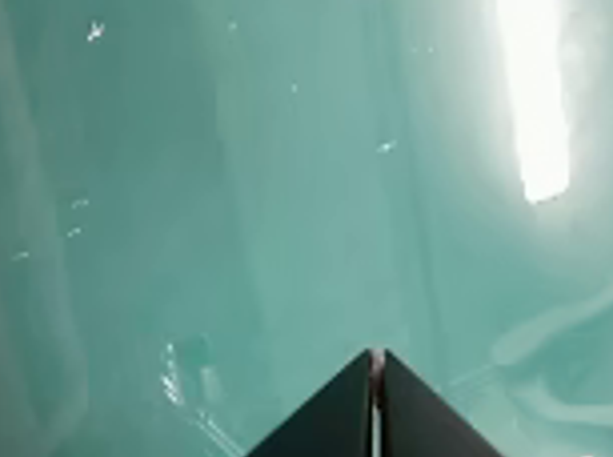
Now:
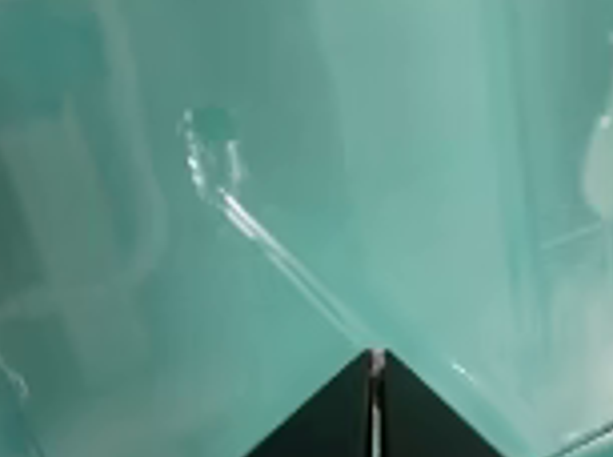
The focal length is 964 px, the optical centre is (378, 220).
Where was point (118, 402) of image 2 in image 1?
out of view
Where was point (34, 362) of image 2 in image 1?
out of view
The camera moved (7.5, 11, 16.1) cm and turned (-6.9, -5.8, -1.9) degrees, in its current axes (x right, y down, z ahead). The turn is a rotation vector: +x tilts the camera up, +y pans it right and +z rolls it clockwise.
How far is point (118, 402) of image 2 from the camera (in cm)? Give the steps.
Same point in image 1: out of view, so can't triangulate
Depth by eye ~ 32.1 cm
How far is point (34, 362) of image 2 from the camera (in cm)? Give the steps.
Same point in image 1: out of view, so can't triangulate
Depth by eye ~ 30.3 cm
